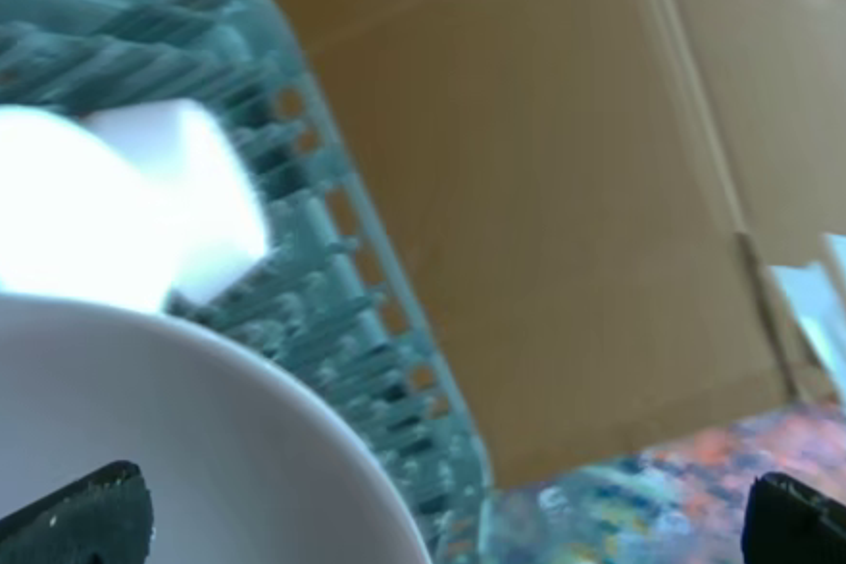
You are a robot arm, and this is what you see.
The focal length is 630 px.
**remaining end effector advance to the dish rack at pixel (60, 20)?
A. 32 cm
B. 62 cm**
A. 32 cm

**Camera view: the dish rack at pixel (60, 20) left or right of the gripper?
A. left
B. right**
A. left

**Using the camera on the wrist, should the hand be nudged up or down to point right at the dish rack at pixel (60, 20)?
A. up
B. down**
A. up

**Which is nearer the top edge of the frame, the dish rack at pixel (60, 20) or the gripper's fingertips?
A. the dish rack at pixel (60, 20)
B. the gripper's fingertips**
A. the dish rack at pixel (60, 20)

